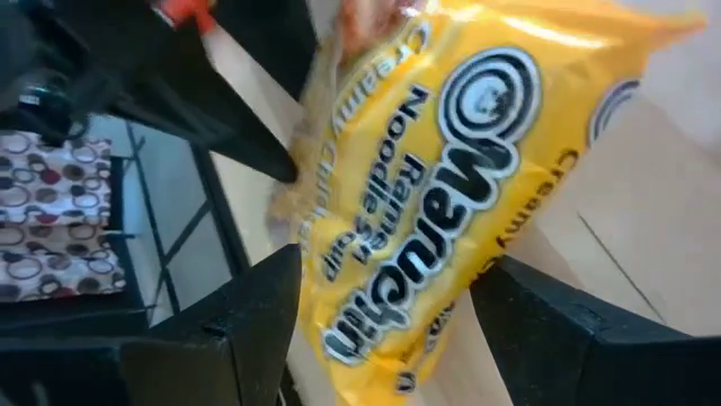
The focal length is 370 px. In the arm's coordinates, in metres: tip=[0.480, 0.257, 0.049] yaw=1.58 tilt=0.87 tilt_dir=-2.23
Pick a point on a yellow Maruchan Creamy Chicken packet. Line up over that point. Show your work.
Yellow Maruchan Creamy Chicken packet: pixel (466, 91)
Going straight down, the gripper lands at: (391, 262)
Gap right in the picture ≈ 0.033 m
Gap up in the picture ≈ 0.040 m
Picture right, in the arm's axes = (cos(yaw), sin(yaw)) = (cos(1.58), sin(1.58)) = (-0.009, 1.000)
Picture up, in the arm's axes = (-sin(yaw), cos(yaw)) = (-1.000, -0.009)
Move = gap right × picture right + gap up × picture up = 0.033 × (-0.009, 1.000) + 0.040 × (-1.000, -0.009) = (-0.040, 0.033) m
New position = tip + move = (0.480, 0.257) + (-0.040, 0.033) = (0.440, 0.290) m
Distance to move = √((-0.040)² + 0.033²) = 0.052 m
Lined up to begin with (within 0.02 m)? 0.052 ≥ 0.02, so no
